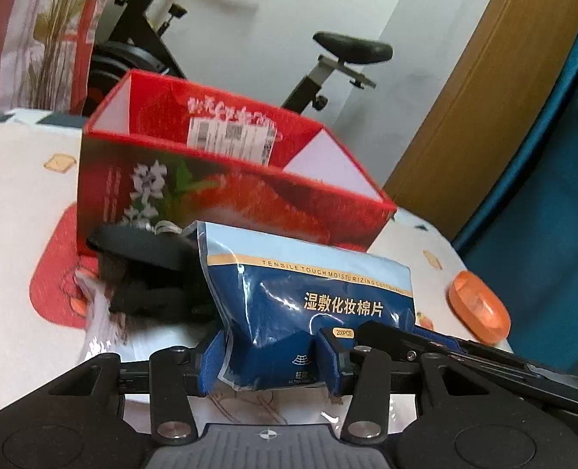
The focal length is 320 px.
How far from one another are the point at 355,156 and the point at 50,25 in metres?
0.96

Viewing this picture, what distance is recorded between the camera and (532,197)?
0.51m

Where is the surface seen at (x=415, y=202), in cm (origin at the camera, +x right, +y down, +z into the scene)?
(35.1, -9.1, 84.1)

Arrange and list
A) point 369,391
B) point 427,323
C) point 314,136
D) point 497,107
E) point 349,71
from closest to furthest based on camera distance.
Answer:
point 369,391 → point 427,323 → point 314,136 → point 497,107 → point 349,71

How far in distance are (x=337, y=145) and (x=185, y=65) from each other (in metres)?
0.89

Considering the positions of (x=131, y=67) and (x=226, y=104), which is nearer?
(x=226, y=104)

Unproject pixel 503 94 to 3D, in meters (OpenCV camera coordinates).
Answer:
(0.569, -0.378, 0.651)

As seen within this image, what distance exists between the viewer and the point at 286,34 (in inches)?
40.36

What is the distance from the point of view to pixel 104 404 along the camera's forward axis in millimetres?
59

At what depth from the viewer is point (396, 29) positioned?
3.151 feet

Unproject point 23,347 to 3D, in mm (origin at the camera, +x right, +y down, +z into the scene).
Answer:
(-195, 80, 166)

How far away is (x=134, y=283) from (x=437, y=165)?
79.2 centimetres

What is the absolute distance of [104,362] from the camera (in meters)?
0.08

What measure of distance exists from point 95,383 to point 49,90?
2.380 feet

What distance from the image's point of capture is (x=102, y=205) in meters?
0.23

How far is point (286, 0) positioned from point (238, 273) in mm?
1185

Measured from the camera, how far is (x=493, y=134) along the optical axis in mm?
727

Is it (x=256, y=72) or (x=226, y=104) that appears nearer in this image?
(x=226, y=104)

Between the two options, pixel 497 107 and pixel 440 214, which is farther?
pixel 440 214

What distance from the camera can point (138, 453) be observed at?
44 millimetres

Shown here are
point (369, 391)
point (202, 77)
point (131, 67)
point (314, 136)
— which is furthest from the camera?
point (202, 77)

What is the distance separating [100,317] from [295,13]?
1.19 m

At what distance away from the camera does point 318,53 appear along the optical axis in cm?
108.8
